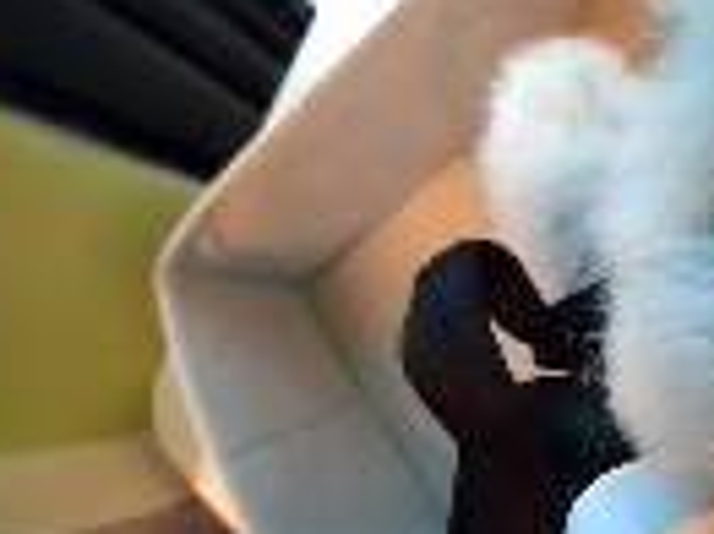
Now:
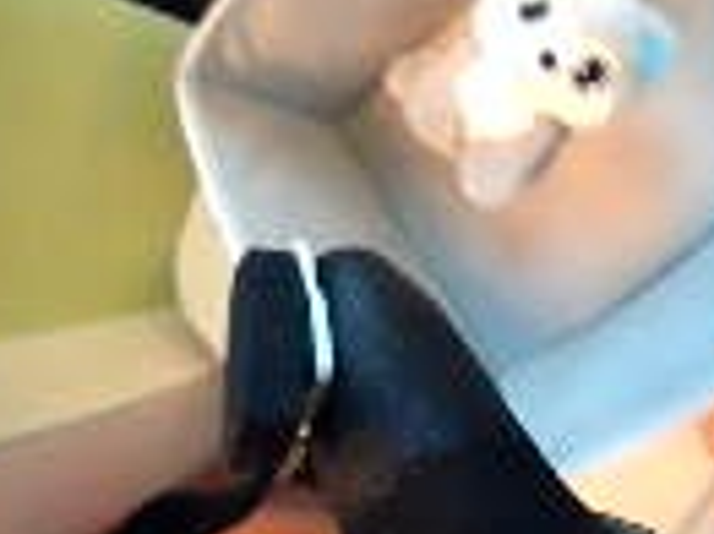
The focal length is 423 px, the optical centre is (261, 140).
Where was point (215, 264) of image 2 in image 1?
[197, 394]
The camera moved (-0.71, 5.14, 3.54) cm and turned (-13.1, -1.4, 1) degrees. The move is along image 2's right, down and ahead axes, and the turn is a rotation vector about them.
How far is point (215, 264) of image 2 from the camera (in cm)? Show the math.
In image 1: (197, 394)
Lens distortion: too large to triangulate
Depth ≈ 47.7 cm
